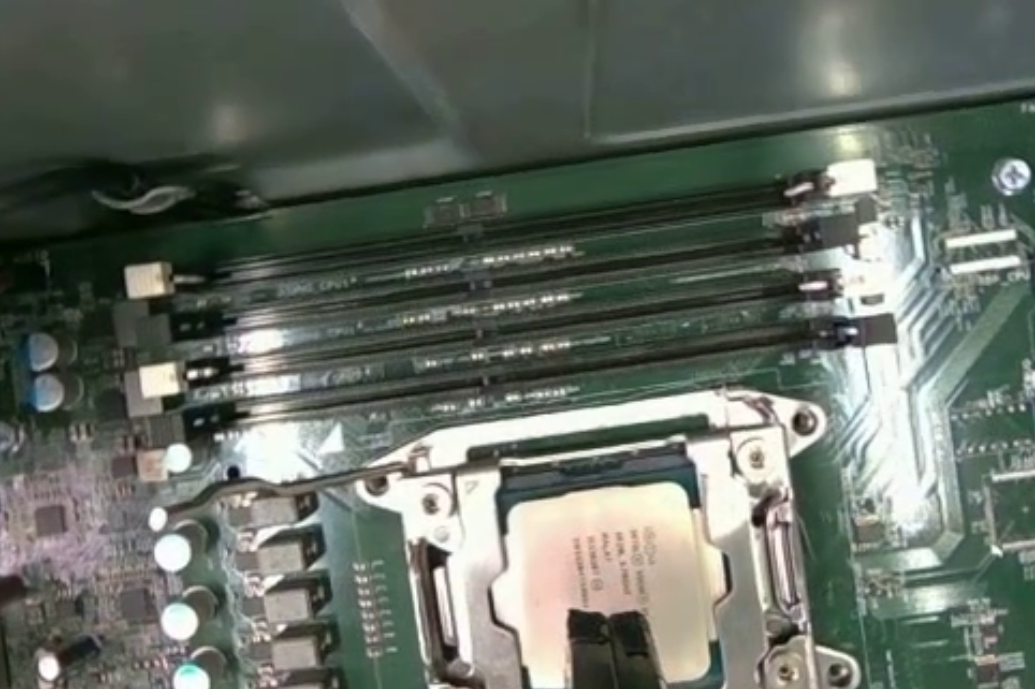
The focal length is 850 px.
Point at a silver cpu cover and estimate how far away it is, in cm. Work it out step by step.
Location: (711, 565)
Opposite edges: (416, 603), (801, 551)
Size in the image = sqrt((801 - 416)^2 + (603 - 551)^2) = 388 px
True size ≈ 8.3 cm
Depth = focal length * true size / size in the image = 850 * 8.3 / 388 = 18.2 cm
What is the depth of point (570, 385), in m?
0.18
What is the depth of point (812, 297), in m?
0.18
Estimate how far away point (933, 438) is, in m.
0.18
